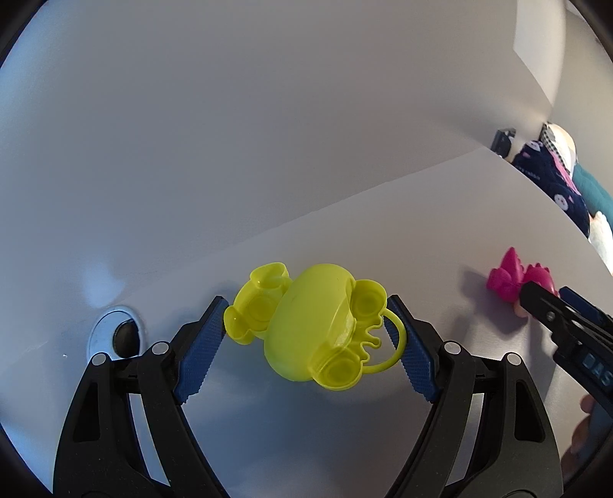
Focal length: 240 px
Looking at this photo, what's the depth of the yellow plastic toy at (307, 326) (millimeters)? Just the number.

84

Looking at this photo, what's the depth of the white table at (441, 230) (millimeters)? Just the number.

191

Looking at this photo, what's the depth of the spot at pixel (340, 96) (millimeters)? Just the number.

131

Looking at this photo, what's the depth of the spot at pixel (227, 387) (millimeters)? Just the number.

111

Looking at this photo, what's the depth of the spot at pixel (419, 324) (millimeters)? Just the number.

85

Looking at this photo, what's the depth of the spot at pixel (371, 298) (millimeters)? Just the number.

98

